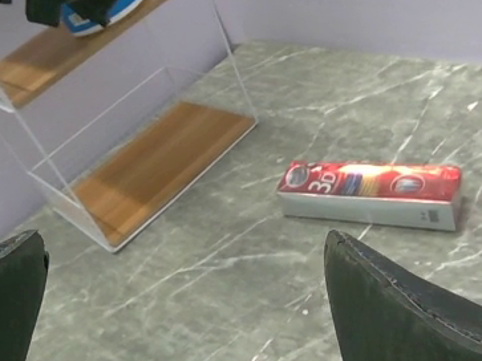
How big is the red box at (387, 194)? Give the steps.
Actual size ≈ 19.8 cm
Opposite edges: (278, 189), (461, 199)
Apparent size = sqrt((461 - 278)^2 + (199 - 189)^2) = 183 px
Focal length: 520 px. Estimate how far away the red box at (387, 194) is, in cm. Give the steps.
Distance = focal length * actual size / apparent size = 520 * 19.8 / 183 = 56.3 cm
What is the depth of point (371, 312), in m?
0.106
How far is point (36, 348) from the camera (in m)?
0.630
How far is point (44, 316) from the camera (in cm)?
66.8
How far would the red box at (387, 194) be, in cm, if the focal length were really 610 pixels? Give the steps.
Distance = focal length * actual size / apparent size = 610 * 19.8 / 183 = 66.0 cm
